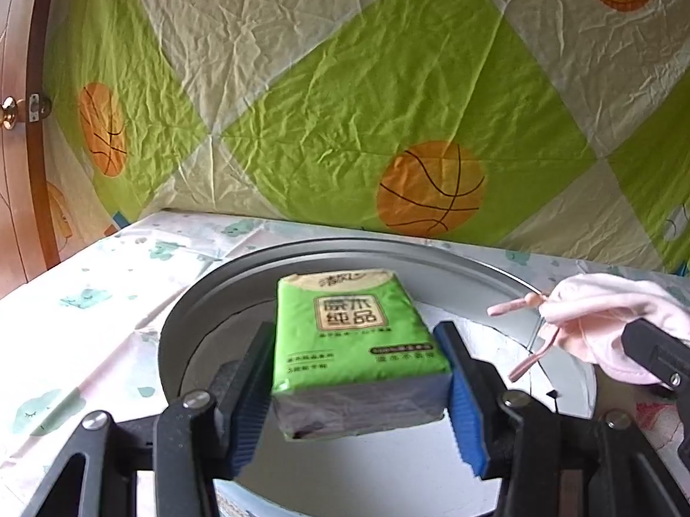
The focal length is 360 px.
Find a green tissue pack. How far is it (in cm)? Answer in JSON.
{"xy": [358, 361], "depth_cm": 9.2}
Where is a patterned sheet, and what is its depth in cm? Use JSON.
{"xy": [430, 37], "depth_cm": 39.1}
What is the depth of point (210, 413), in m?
0.07
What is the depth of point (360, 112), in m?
0.44
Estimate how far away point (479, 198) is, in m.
0.47
